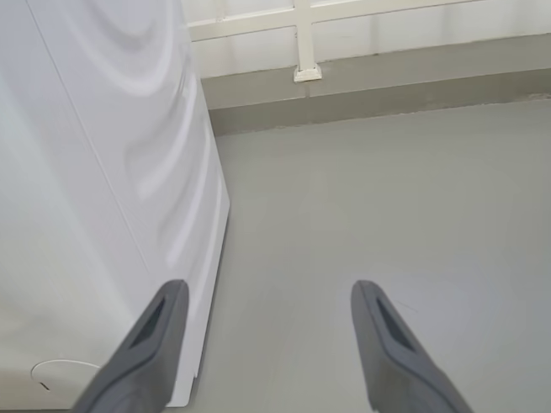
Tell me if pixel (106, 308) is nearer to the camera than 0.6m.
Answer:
Yes
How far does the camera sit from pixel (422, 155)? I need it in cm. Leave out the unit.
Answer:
78.5
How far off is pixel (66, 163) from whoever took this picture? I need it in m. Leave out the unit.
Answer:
0.270
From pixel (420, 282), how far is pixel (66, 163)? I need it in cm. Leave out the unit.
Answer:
45.4
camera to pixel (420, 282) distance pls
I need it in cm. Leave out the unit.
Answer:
55.2
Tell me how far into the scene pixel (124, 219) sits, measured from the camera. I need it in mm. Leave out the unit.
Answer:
340
